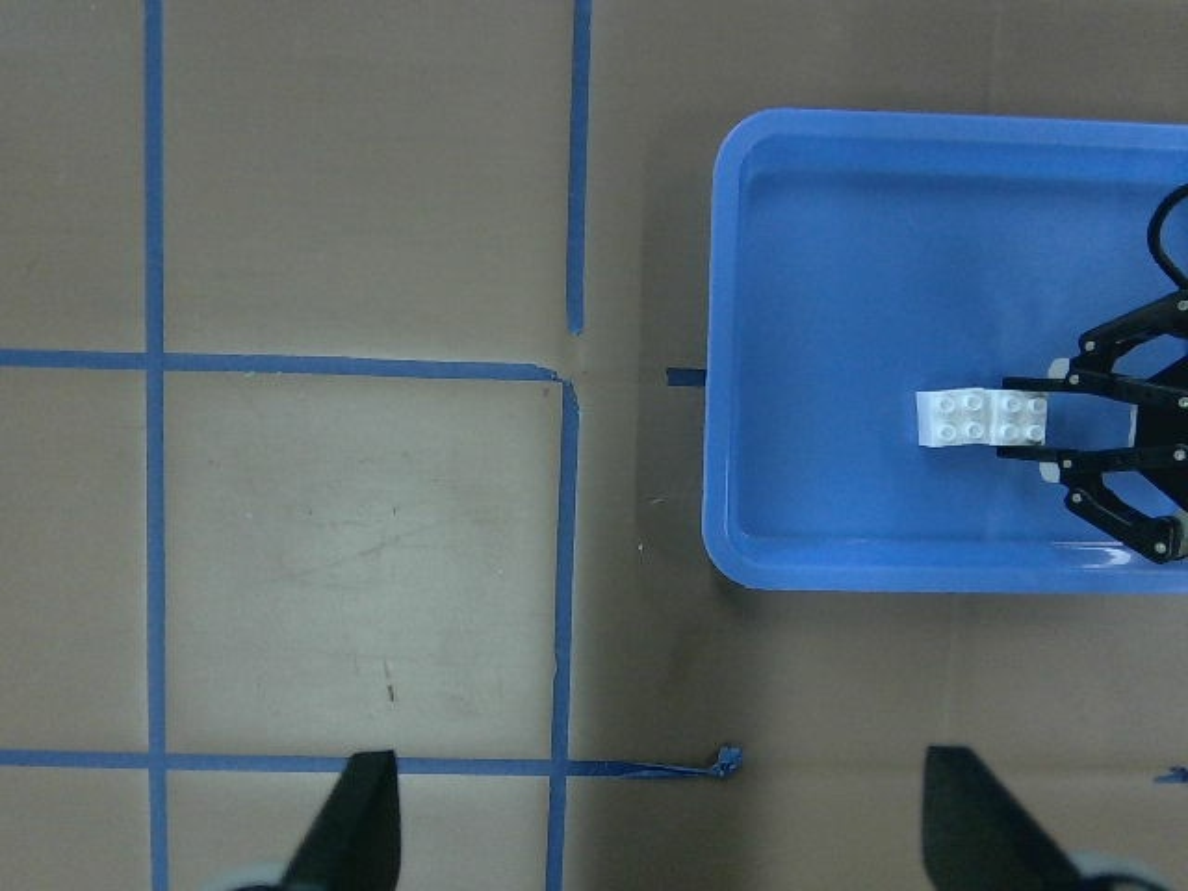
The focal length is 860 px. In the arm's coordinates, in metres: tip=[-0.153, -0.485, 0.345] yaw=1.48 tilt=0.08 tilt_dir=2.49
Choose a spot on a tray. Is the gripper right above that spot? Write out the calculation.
Tray: pixel (901, 255)
Going straight down, the gripper lands at: (598, 521)
Error right in the image ≈ 0.181 m
Error up in the image ≈ 0.153 m
Image right, in the arm's axes = (cos(yaw), sin(yaw)) = (cos(1.48), sin(1.48)) = (0.091, 0.996)
Image up, in the arm's axes = (-sin(yaw), cos(yaw)) = (-0.996, 0.091)
Move = error right * image right + error up * image up = 0.181 * (0.091, 0.996) + 0.153 * (-0.996, 0.091) = (-0.136, 0.194) m
New position = tip + move = (-0.153, -0.485) + (-0.136, 0.194) = (-0.289, -0.291) m
Length of the move = sqrt((-0.136)^2 + 0.194^2) = 0.237 m
Lined up (within 0.02 m)? 0.237 >= 0.02, so no
